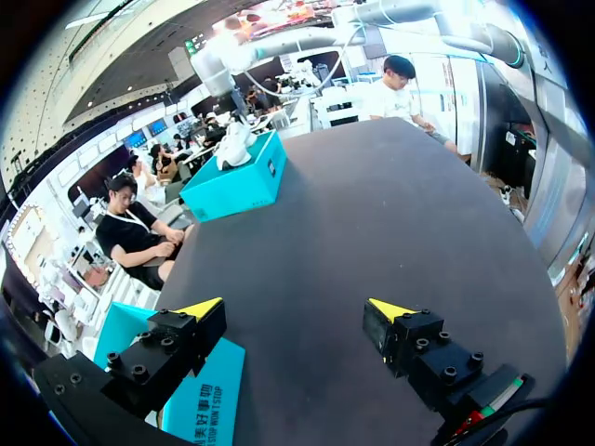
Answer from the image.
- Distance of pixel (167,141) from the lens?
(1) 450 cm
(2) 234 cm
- 1
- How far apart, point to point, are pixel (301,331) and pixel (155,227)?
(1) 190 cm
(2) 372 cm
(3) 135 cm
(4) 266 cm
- 3
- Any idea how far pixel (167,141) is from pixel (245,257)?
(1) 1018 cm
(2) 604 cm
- 2
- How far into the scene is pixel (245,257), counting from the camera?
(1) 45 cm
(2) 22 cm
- 1
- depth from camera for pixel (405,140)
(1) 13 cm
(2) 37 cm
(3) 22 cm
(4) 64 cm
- 4
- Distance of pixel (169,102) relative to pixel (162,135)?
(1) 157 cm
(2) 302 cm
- 1
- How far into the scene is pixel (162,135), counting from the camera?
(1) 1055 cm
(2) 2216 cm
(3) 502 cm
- 3
